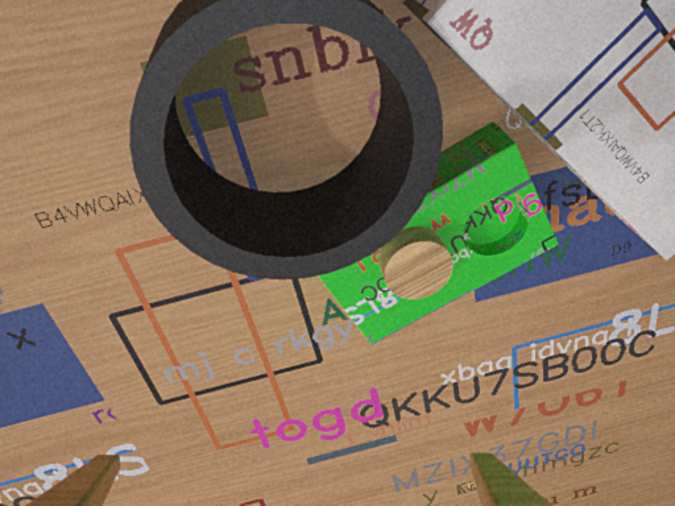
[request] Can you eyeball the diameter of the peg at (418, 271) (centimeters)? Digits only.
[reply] 3
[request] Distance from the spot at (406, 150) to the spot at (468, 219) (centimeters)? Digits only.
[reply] 6
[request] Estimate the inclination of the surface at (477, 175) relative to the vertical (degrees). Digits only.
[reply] 89
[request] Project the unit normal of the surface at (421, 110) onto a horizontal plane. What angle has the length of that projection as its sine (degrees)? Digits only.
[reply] 0
